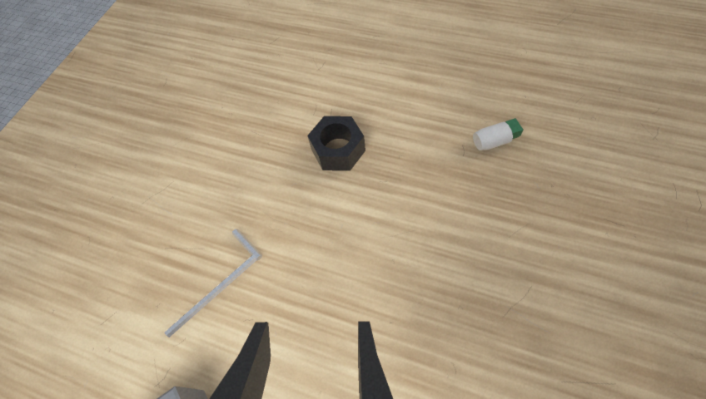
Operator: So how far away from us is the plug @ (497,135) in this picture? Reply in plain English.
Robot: I'd estimate 12.4 inches.
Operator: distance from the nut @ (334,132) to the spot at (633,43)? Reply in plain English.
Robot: I'd say 11.0 inches.
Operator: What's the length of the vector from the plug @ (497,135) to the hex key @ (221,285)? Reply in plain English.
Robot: 9.1 inches or so.
